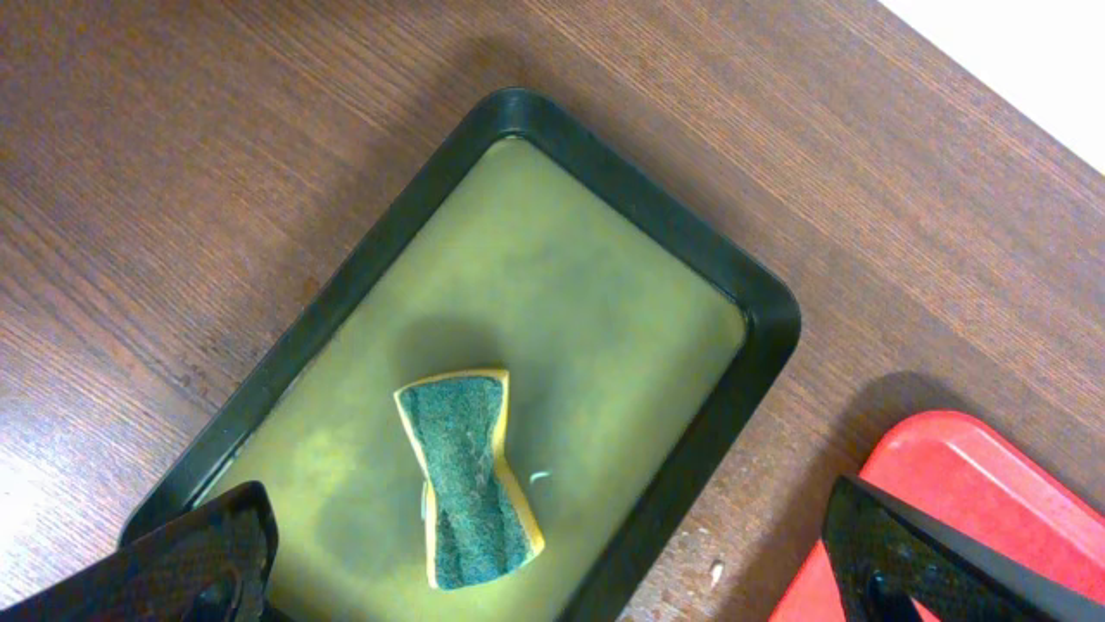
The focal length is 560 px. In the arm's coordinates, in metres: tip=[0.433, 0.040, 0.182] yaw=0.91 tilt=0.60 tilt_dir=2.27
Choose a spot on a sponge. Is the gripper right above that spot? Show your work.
Sponge: pixel (486, 538)
Where the gripper would land: (501, 433)
Gap right in the image: about -0.006 m
Gap up in the image: about -0.046 m
Image right, in the arm's axes = (cos(yaw), sin(yaw)) = (cos(0.91), sin(0.91)) = (0.614, 0.790)
Image up, in the arm's axes = (-sin(yaw), cos(yaw)) = (-0.790, 0.614)
Move = gap right * image right + gap up * image up = -0.006 * (0.614, 0.790) + (-0.046) * (-0.790, 0.614) = (0.033, -0.033) m
Goal = tip + move = (0.433, 0.040) + (0.033, -0.033) = (0.466, 0.007) m
Length of the move = sqrt(0.033^2 + (-0.033)^2) = 0.047 m
Lined up (within 0.02 m)? 0.047 >= 0.02, so no
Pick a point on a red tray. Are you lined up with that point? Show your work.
Red tray: pixel (945, 465)
Where the gripper would land: (501, 433)
Gap right in the image: about 0.252 m
Gap up in the image: about -0.022 m
Image right, in the arm's axes = (cos(yaw), sin(yaw)) = (cos(0.91), sin(0.91)) = (0.614, 0.790)
Image up, in the arm's axes = (-sin(yaw), cos(yaw)) = (-0.790, 0.614)
Move = gap right * image right + gap up * image up = 0.252 * (0.614, 0.790) + (-0.022) * (-0.790, 0.614) = (0.172, 0.186) m
Goal = tip + move = (0.433, 0.040) + (0.172, 0.186) = (0.605, 0.226) m
Length of the move = sqrt(0.172^2 + 0.186^2) = 0.253 m
Lined up (within 0.02 m)? 0.253 >= 0.02, so no
